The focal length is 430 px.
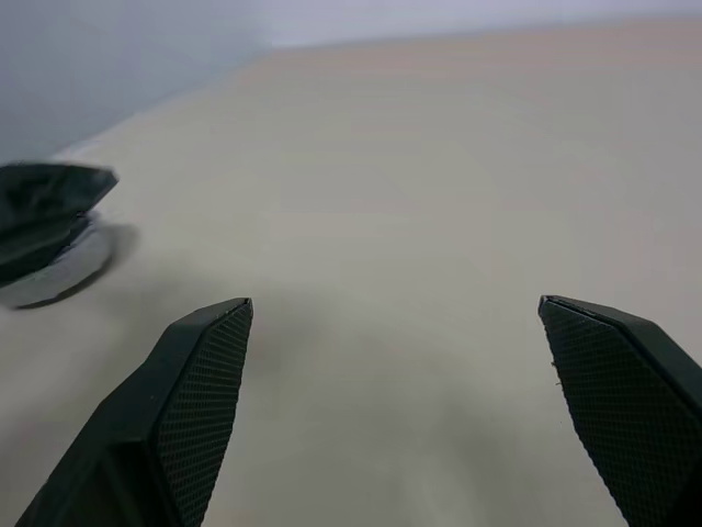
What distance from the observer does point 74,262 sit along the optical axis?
0.987 feet

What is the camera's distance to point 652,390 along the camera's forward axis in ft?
0.216

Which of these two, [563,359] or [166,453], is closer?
[166,453]

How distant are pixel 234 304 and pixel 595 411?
75 mm

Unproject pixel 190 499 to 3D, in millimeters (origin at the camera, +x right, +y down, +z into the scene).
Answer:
(-24, 37, 67)

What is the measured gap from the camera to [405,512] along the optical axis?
0.135 meters

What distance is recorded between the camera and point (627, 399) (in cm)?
7.1

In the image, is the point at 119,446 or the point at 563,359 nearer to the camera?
the point at 119,446

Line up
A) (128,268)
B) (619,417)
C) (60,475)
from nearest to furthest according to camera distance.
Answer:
(60,475), (619,417), (128,268)

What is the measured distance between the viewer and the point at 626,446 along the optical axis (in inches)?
2.82

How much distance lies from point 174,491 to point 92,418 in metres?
0.016

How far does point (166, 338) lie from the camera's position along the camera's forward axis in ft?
0.247

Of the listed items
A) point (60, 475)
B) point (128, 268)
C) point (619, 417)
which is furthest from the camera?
point (128, 268)

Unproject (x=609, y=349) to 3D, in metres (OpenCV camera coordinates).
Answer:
(0.047, 0.015, 0.076)

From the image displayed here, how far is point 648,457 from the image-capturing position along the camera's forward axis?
6.7 cm

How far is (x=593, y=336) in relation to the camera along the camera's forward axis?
0.081m

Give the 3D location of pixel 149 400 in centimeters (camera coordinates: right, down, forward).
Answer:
(-2.8, 2.0, 6.2)

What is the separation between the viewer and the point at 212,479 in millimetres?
76

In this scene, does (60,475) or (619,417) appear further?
(619,417)

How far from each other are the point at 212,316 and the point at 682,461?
79 mm

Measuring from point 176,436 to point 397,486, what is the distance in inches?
4.01

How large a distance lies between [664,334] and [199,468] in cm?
8.3
